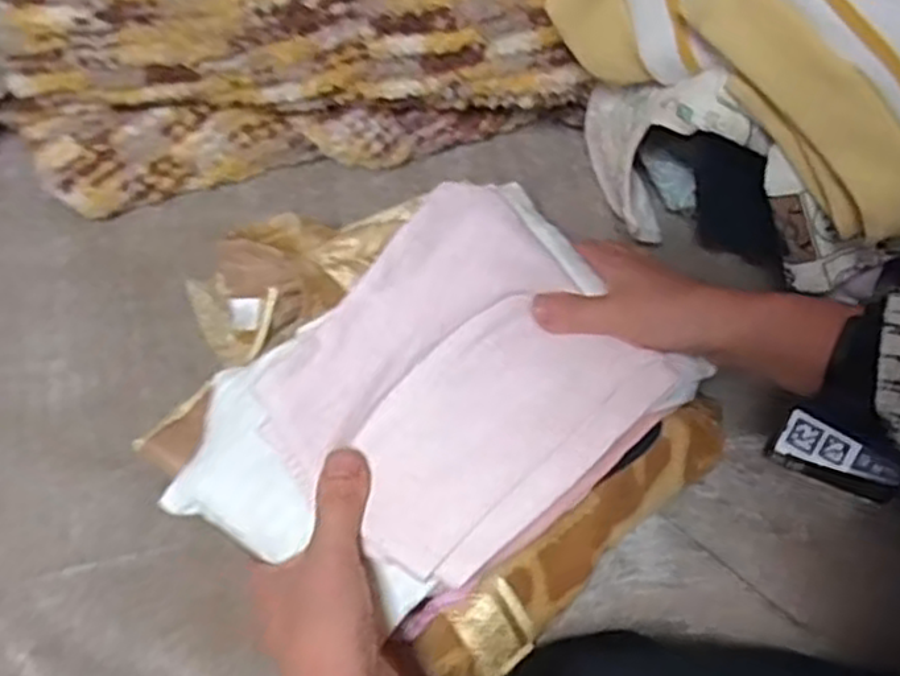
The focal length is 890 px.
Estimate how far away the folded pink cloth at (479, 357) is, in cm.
46.3
